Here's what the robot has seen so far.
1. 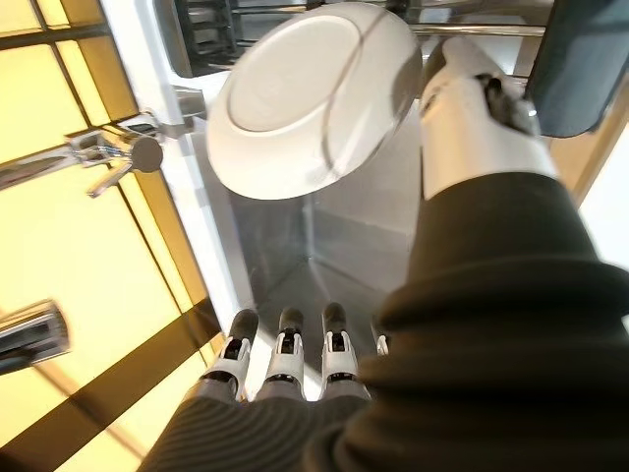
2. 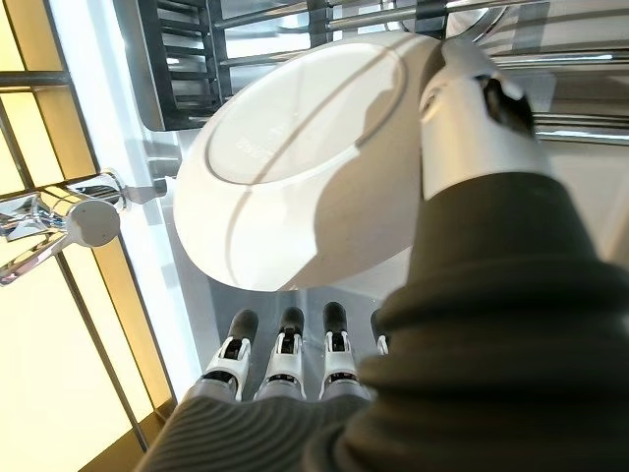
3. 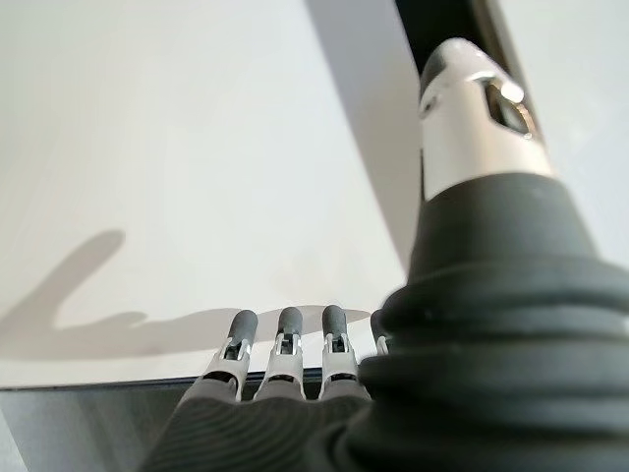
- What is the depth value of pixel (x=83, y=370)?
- Around 29.4 cm
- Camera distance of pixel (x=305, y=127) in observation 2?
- Around 14.1 cm
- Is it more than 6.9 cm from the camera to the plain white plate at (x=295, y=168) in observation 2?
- Yep
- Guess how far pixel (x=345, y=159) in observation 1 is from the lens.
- Around 19.4 cm
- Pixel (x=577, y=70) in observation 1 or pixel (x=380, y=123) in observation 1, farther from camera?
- Pixel (x=380, y=123) in observation 1
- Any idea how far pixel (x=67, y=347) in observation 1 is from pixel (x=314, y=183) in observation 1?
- Around 19.6 cm
